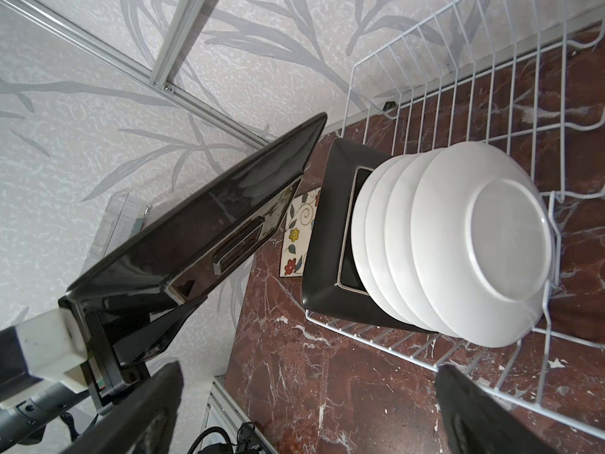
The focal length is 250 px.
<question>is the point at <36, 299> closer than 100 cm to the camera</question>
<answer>Yep</answer>
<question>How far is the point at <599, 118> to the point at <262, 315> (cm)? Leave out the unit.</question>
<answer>70.5</answer>
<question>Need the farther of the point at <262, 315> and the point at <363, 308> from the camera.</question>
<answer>point at <262, 315></answer>
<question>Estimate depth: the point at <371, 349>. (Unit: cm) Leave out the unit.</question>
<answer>43.4</answer>
